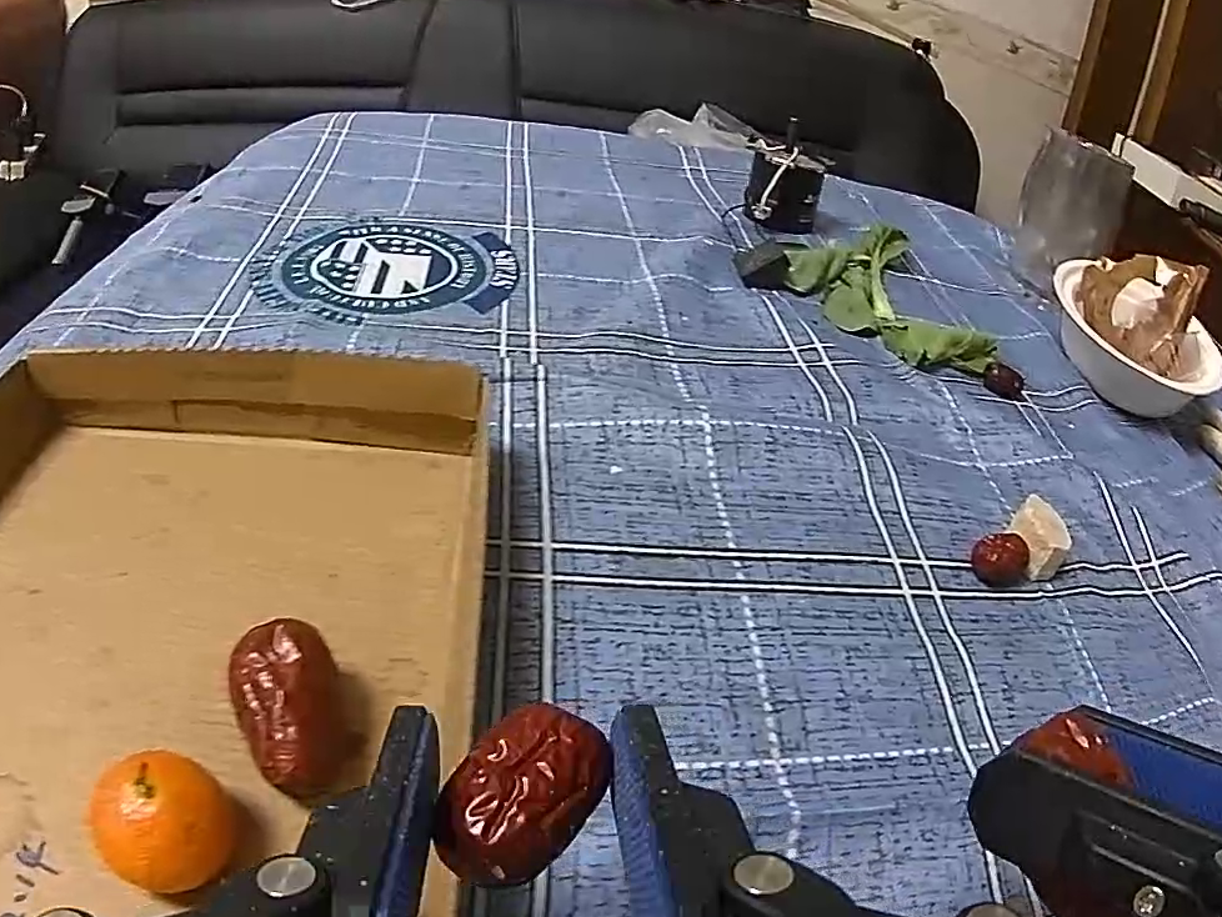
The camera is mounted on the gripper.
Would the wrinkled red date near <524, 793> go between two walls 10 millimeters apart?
No
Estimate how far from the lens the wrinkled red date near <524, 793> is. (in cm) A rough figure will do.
Relative to the camera, the wrinkled red date near <524, 793> sits at a depth of 11 centimeters.
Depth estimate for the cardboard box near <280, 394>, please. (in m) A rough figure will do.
From the lens, the cardboard box near <280, 394> is about 0.28 meters away.
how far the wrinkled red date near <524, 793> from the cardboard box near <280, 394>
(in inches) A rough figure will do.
Straight-line distance, the wrinkled red date near <524, 793> to the cardboard box near <280, 394>: 9 inches.
